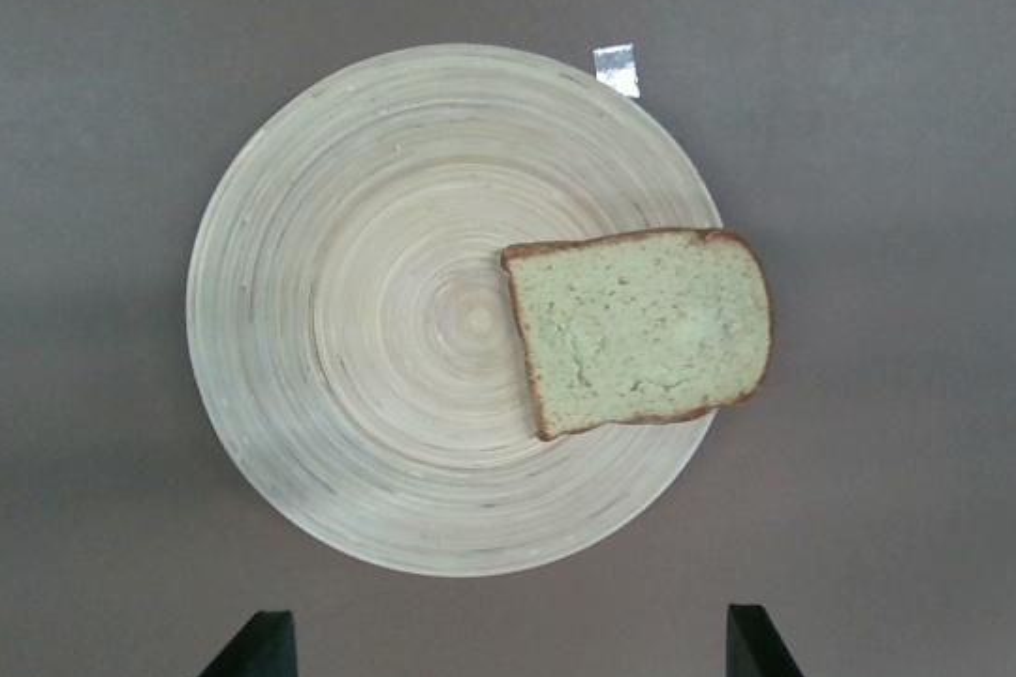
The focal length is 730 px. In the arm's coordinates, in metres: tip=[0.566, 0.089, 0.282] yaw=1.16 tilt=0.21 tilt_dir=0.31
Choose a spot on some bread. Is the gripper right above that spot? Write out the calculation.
Bread: pixel (640, 330)
Going straight down, the gripper lands at: (477, 339)
Offset right in the picture ≈ 0.090 m
Offset up in the picture ≈ 0.009 m
Picture right, in the arm's axes = (cos(yaw), sin(yaw)) = (cos(1.16), sin(1.16)) = (0.399, 0.917)
Picture up, in the arm's axes = (-sin(yaw), cos(yaw)) = (-0.917, 0.399)
Move = offset right × picture right + offset up × picture up = 0.090 × (0.399, 0.917) + 0.009 × (-0.917, 0.399) = (0.028, 0.086) m
Goal = tip + move = (0.566, 0.089) + (0.028, 0.086) = (0.594, 0.175) m
Length of the move = √(0.028² + 0.086²) = 0.090 m
Lined up (within 0.02 m)? 0.090 ≥ 0.02, so no
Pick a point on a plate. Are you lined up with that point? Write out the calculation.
Plate: pixel (349, 320)
Going straight down, the gripper lands at: (477, 339)
Offset right in the picture ≈ -0.073 m
Offset up in the picture ≈ 0.016 m
Picture right, in the arm's axes = (cos(yaw), sin(yaw)) = (cos(1.16), sin(1.16)) = (0.399, 0.917)
Picture up, in the arm's axes = (-sin(yaw), cos(yaw)) = (-0.917, 0.399)
Move = offset right × picture right + offset up × picture up = -0.073 × (0.399, 0.917) + 0.016 × (-0.917, 0.399) = (-0.044, -0.061) m
Goal = tip + move = (0.566, 0.089) + (-0.044, -0.061) = (0.522, 0.028) m
Length of the move = √((-0.044)² + (-0.061)²) = 0.075 m
Lined up (within 0.02 m)? 0.075 ≥ 0.02, so no
